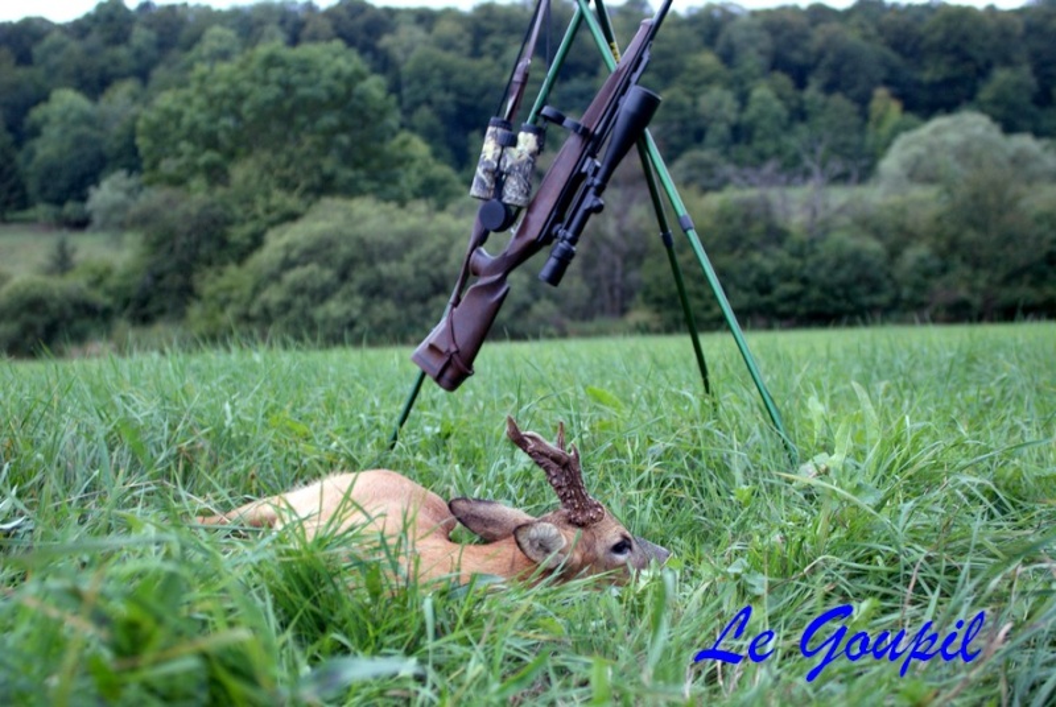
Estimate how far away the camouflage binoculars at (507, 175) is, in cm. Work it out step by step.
Edges: (526, 122), (497, 232)
Physical size ≈ 39.0 cm
Apparent size = √((526 − 497)² + (232 − 122)²) = 114 px
Focal length ≈ 960 px
Distance from the camera = focal length × physical size / apparent size = 960 × 39.0 / 114 = 328.4 cm
